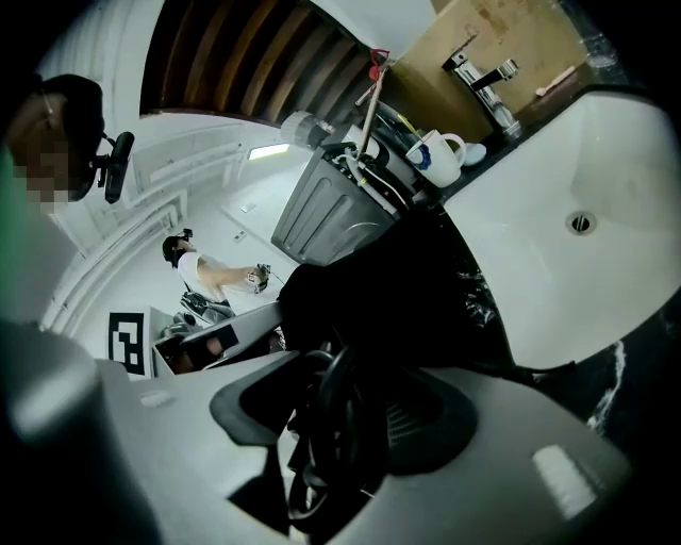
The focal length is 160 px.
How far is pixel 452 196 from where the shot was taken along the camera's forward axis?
0.806 ft

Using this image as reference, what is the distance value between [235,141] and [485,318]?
3037mm

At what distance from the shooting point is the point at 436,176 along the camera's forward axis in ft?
0.812

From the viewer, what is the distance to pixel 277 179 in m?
3.043

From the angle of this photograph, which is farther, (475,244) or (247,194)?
(247,194)

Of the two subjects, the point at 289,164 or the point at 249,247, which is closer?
the point at 249,247

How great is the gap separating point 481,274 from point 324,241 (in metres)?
0.623

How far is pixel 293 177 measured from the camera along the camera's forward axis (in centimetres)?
336.2

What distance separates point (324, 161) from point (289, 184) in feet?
10.752

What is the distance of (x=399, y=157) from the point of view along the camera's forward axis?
1.143m

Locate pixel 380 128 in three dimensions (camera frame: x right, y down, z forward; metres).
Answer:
(0.479, -1.680, 1.494)

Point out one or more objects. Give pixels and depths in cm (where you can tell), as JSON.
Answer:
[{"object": "mug", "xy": [435, 160], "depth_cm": 22.2}, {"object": "white sink", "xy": [553, 278]}, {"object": "black looped cord", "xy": [331, 432]}, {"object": "black bag", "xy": [403, 286]}]

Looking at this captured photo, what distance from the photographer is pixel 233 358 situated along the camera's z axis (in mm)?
116

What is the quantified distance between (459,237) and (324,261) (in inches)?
25.61

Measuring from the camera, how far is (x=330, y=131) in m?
1.142

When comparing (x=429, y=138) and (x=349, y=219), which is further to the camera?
(x=349, y=219)

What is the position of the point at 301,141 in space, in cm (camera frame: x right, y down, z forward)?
(-36.1, -124.3, 127.0)

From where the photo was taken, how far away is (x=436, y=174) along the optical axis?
24.4 cm
